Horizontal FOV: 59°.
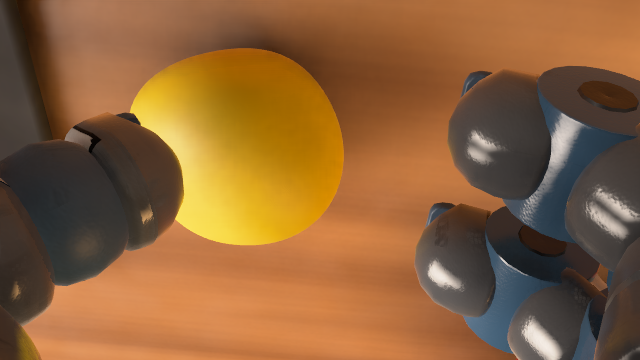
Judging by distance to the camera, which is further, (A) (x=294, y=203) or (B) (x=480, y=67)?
(B) (x=480, y=67)

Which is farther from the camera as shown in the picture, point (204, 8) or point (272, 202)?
point (204, 8)

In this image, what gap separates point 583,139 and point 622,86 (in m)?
0.016

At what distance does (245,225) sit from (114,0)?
0.254ft

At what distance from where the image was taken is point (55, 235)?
3.29 inches

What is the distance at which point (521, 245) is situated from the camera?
10.4 centimetres

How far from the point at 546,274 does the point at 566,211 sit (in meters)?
0.018

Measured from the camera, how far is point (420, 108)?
181 millimetres

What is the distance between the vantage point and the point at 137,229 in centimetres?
9.4

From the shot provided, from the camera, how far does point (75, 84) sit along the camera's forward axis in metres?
0.180

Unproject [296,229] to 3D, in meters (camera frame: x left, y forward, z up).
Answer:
(0.006, 0.147, -0.013)

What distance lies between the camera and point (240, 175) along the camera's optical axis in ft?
0.430

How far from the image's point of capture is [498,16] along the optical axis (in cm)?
16.0

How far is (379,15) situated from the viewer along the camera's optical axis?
16.1 centimetres

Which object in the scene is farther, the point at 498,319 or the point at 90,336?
the point at 90,336

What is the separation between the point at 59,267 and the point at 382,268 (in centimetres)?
16.0

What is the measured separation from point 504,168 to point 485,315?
0.116 feet

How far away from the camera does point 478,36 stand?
164 millimetres

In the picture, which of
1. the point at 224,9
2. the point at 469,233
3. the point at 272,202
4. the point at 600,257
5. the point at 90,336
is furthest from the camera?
the point at 90,336

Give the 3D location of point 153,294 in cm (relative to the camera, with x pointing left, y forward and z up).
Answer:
(7.3, 24.8, -5.0)

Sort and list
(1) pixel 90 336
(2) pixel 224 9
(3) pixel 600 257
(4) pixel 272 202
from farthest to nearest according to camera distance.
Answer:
(1) pixel 90 336 > (2) pixel 224 9 > (4) pixel 272 202 > (3) pixel 600 257

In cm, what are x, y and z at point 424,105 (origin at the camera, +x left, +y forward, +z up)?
(-3.3, 18.0, 2.4)

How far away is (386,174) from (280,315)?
0.306 ft
